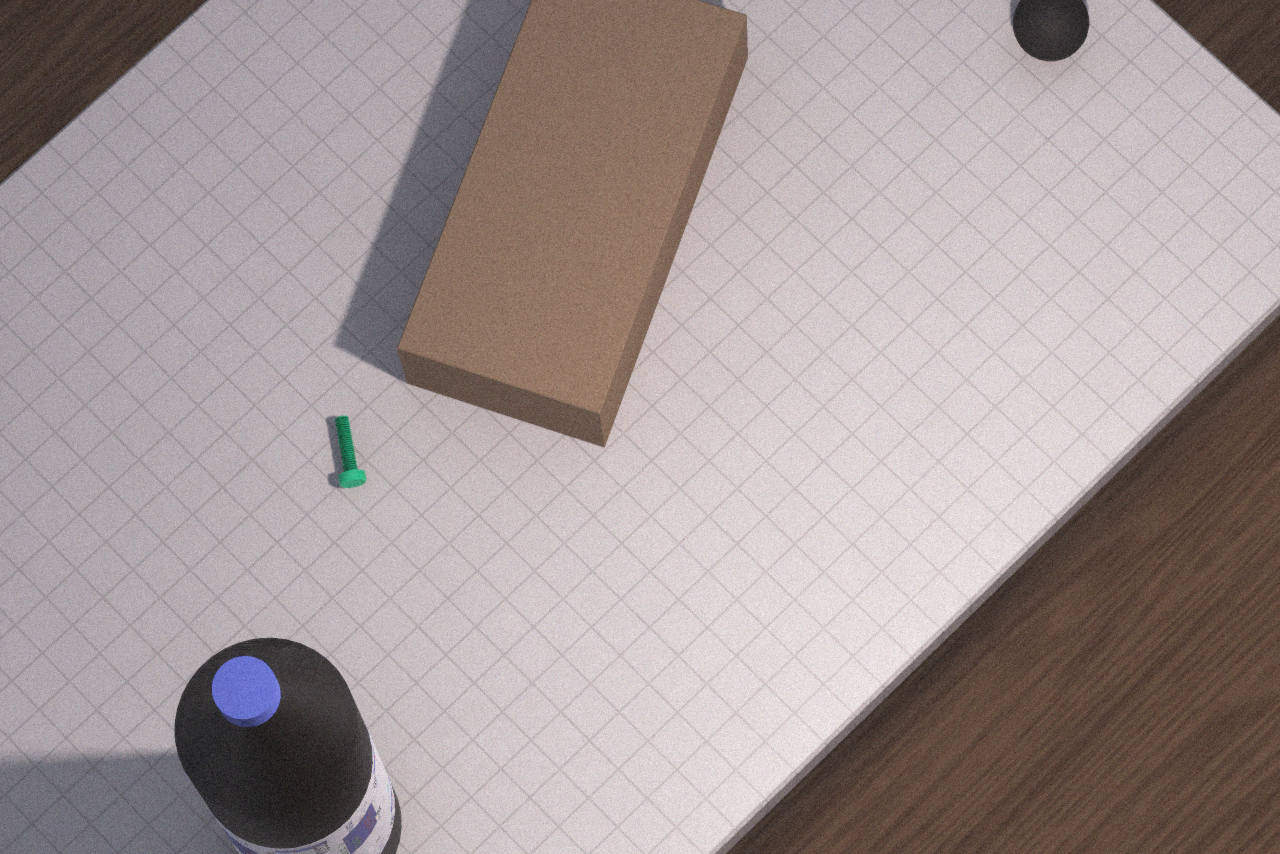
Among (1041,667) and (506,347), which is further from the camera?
(1041,667)

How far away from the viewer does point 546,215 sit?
7.157 ft

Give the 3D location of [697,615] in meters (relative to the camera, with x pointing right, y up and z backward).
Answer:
(0.031, -0.102, -2.176)

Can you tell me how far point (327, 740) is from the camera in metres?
1.905

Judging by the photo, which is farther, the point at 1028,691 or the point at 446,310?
the point at 1028,691

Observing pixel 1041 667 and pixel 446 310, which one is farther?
pixel 1041 667

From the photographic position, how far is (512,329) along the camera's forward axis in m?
2.162

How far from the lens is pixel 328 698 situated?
6.267 feet

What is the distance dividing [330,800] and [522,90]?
1.511ft

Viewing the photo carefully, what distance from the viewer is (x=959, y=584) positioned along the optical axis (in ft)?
7.139

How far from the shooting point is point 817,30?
2.276 meters

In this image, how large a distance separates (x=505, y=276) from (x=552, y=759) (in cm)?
26.2

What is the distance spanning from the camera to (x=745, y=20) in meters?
2.215

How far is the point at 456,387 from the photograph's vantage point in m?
2.194

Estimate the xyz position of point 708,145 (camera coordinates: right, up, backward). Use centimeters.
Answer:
(3.8, 15.6, -222.8)

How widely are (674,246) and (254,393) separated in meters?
0.247

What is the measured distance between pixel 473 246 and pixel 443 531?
157 millimetres
